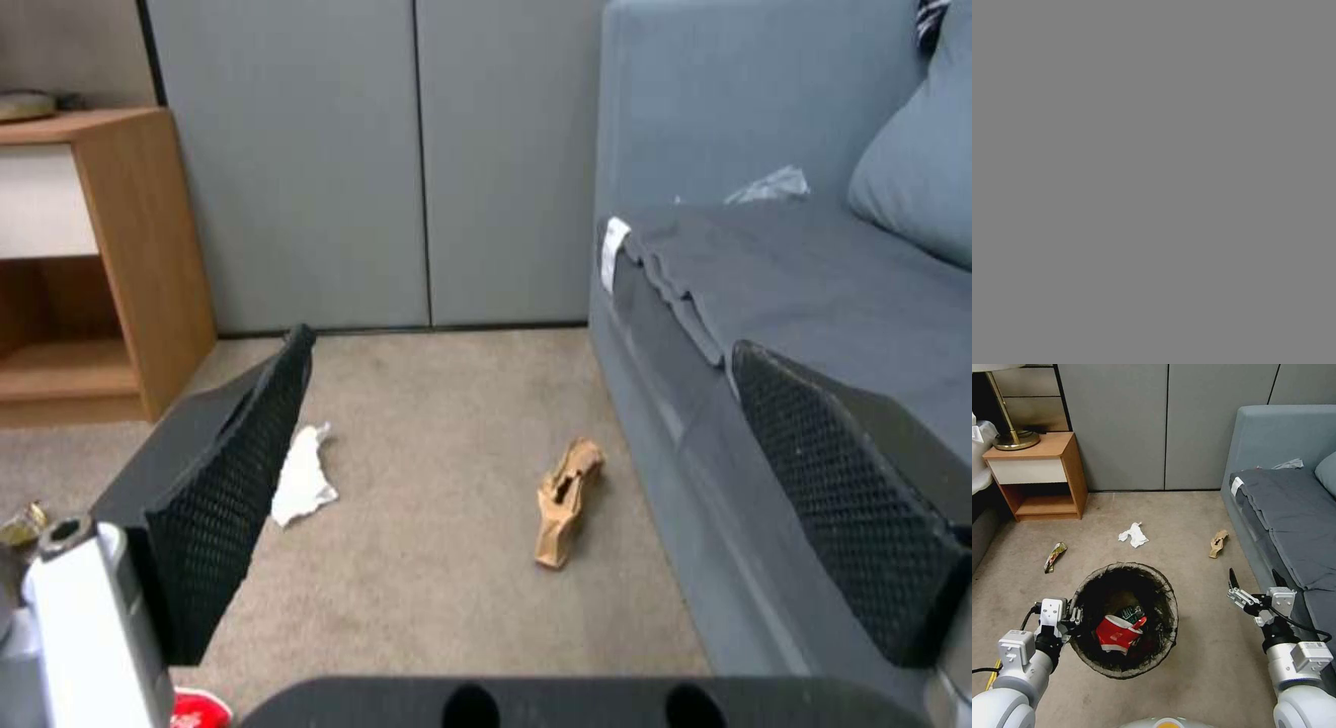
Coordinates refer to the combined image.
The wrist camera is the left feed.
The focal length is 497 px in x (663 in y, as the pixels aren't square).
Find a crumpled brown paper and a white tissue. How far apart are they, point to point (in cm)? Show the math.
Crumpled brown paper: at (564, 502), depth: about 69.6 cm
White tissue: at (300, 478), depth: about 80.4 cm
Difference across the image: about 41.1 cm
Depth difference = 80.4 - 69.6 = 10.8 cm
Straight-line distance = sqrt(difference across the image^2 + depth difference^2) = sqrt(41.1^2 + 10.8^2) = 42.5 cm
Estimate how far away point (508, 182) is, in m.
1.114
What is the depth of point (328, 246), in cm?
116.7
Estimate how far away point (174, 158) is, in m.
1.064
